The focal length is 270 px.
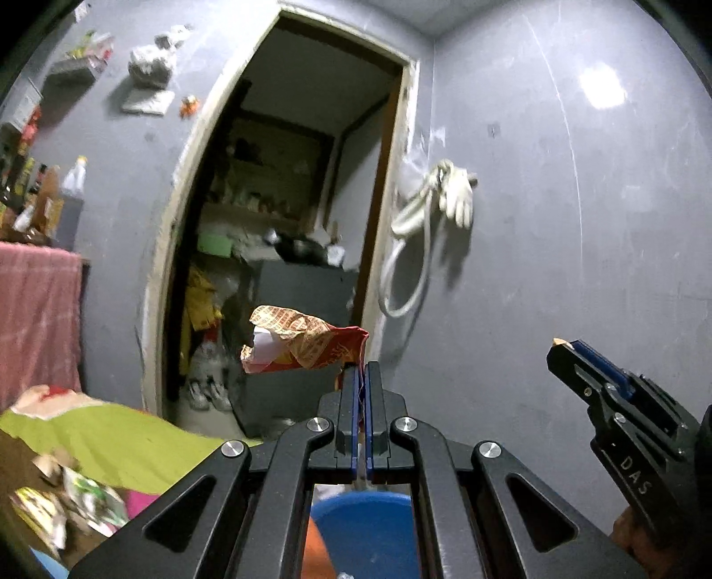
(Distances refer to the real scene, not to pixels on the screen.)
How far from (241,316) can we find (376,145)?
1.24 m

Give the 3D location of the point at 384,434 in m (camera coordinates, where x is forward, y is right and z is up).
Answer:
(0.077, 0.008, -0.041)

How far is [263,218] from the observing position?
75.36 inches

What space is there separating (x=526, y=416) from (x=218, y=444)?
0.64 m

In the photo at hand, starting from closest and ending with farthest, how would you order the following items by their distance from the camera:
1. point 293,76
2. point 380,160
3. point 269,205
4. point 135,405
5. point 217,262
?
point 135,405, point 380,160, point 293,76, point 217,262, point 269,205

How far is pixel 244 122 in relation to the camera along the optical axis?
1.74 m

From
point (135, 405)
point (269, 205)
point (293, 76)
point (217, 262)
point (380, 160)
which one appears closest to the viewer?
point (135, 405)

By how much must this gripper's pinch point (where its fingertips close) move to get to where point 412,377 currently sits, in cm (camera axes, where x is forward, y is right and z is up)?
(77.1, 19.1, -23.2)

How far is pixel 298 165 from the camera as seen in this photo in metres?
1.99

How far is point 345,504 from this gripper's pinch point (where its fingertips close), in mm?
405

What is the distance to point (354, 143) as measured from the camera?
1.76 metres

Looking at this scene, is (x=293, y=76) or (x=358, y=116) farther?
(x=358, y=116)

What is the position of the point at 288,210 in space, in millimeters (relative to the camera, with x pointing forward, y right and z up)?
(1997, -533, 693)

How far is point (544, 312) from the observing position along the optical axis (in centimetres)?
53.2

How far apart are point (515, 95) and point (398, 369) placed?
3.529 ft

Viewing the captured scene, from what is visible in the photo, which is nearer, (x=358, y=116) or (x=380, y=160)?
(x=380, y=160)

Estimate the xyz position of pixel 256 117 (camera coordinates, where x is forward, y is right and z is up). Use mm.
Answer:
(1734, -814, 1476)

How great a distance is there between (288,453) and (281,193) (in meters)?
2.17

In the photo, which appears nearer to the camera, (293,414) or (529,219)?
(529,219)

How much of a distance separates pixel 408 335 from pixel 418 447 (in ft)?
2.98

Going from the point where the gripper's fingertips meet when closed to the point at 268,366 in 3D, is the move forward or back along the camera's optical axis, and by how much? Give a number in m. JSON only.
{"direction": "back", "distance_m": 0.024}

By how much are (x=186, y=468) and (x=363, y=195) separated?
60.38 inches

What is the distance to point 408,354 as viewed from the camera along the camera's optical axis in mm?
942

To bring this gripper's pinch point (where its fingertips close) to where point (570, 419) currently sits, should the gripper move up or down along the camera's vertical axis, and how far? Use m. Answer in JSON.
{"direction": "down", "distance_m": 0.225}

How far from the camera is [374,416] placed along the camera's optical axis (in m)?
0.09

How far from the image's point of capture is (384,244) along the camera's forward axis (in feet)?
3.08

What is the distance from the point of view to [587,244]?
1.447ft
